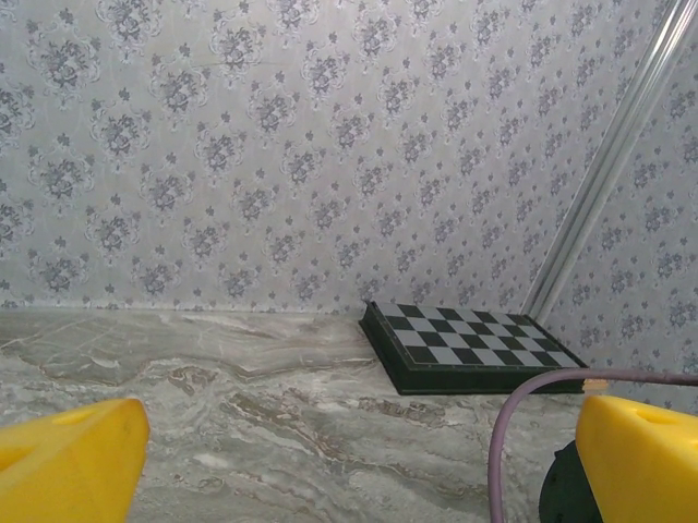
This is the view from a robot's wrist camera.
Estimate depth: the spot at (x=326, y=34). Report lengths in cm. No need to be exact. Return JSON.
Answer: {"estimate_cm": 56}
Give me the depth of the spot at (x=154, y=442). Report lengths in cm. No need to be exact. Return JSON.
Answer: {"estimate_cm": 41}
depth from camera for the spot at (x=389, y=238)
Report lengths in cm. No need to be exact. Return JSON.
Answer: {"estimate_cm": 74}
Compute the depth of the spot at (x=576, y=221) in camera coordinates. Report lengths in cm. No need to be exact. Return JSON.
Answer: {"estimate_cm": 89}
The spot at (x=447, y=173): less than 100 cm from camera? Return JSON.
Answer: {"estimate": true}
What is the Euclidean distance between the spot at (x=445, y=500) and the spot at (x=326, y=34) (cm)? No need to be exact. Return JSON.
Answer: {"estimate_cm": 57}
